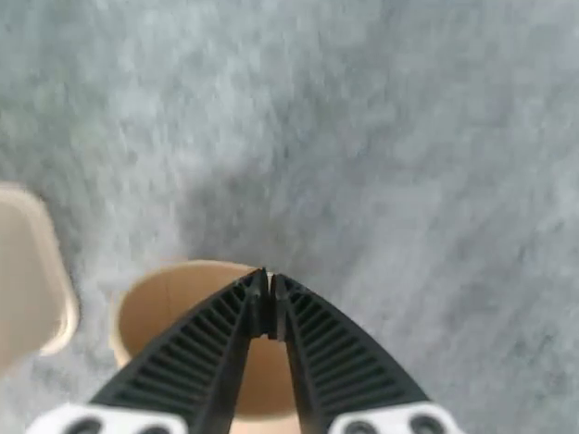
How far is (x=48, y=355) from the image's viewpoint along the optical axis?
0.183 meters

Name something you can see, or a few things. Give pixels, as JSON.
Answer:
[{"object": "tipped cup", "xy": [172, 308]}]

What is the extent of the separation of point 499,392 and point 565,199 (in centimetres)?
7.9

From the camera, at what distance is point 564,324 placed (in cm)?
15.6

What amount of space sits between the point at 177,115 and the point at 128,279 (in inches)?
2.76

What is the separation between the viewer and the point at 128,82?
164 millimetres

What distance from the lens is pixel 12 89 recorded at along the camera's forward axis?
171 mm

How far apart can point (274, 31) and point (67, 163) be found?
9.7 cm

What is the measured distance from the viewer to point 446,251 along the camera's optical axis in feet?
0.514

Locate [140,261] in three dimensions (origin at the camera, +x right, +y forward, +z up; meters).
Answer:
(-0.061, 0.172, -0.018)

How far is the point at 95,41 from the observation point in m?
0.165

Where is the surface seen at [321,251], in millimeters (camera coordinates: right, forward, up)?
(13, 162, -13)

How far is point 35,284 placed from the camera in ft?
0.514

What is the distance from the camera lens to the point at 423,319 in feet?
0.529

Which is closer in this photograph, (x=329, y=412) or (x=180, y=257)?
(x=329, y=412)

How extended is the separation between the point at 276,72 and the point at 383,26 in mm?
42

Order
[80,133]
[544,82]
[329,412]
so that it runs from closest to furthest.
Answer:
[329,412], [544,82], [80,133]

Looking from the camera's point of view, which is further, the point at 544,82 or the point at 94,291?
the point at 94,291
